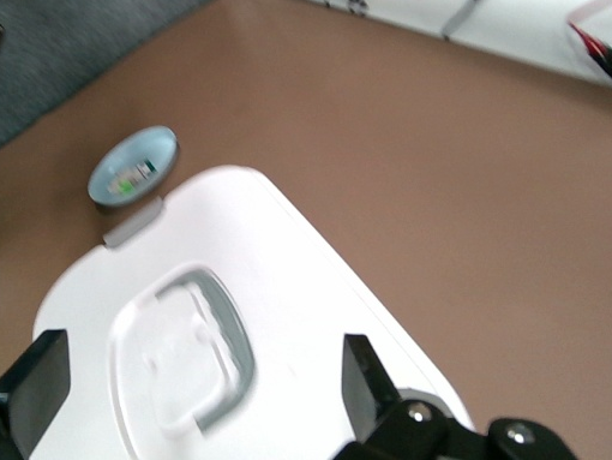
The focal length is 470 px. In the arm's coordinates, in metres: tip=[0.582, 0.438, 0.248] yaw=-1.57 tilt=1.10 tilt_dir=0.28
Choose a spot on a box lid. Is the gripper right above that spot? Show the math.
Box lid: at (251, 340)
Going straight down, the gripper lands at: (317, 446)
Error right in the picture ~ -0.032 m
Error up in the picture ~ 0.065 m
Picture right, in the arm's axes = (cos(yaw), sin(yaw)) = (cos(-1.57), sin(-1.57)) = (0.001, -1.000)
Picture up, in the arm's axes = (-sin(yaw), cos(yaw)) = (1.000, 0.001)
Move = error right * picture right + error up * picture up = -0.032 * (0.001, -1.000) + 0.065 * (1.000, 0.001) = (0.065, 0.032) m
New position = tip + move = (0.582, 0.438) + (0.065, 0.032) = (0.647, 0.470) m
Distance to move = sqrt(0.065**2 + 0.032**2) = 0.072 m
Lined up (within 0.02 m)? 0.072 >= 0.02, so no
